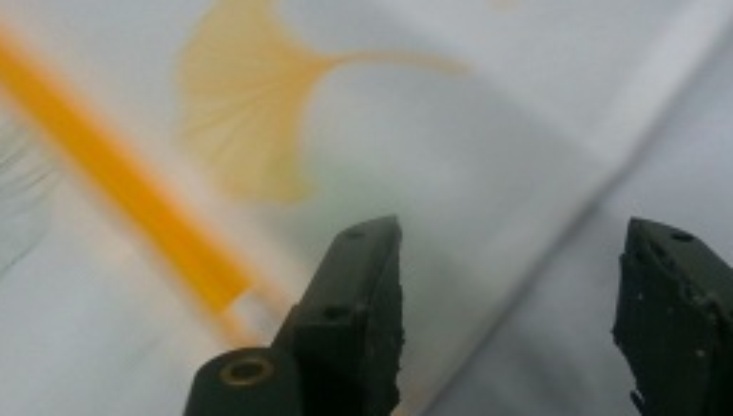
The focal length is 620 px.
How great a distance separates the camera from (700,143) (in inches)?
5.23

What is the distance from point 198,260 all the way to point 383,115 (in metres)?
0.05

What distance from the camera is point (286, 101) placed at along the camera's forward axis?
15.0cm

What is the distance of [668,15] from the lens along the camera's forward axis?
5.75 inches

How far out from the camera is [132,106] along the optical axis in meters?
0.15

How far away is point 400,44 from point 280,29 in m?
0.03

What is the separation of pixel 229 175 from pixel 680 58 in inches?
4.28

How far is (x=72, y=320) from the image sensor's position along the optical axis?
0.14 metres

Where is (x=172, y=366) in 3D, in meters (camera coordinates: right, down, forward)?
(-0.036, 0.030, 0.121)

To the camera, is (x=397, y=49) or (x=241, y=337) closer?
(x=241, y=337)

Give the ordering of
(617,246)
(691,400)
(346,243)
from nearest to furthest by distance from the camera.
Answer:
1. (691,400)
2. (346,243)
3. (617,246)

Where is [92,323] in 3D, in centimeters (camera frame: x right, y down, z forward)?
(-5.6, 2.4, 13.6)

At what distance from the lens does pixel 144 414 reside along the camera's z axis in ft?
0.40

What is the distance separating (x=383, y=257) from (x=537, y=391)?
0.170 ft

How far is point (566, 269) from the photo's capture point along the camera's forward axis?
126 millimetres

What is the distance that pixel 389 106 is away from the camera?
146 millimetres

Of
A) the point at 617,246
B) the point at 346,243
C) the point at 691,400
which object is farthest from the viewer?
the point at 617,246

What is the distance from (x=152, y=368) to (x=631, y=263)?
0.09 metres

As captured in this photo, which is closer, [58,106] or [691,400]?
[691,400]

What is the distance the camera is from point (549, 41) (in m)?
0.15

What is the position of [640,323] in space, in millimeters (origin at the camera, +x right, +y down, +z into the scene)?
(41, 17, 88)

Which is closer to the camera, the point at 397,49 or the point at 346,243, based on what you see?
the point at 346,243

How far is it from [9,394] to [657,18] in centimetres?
16.6
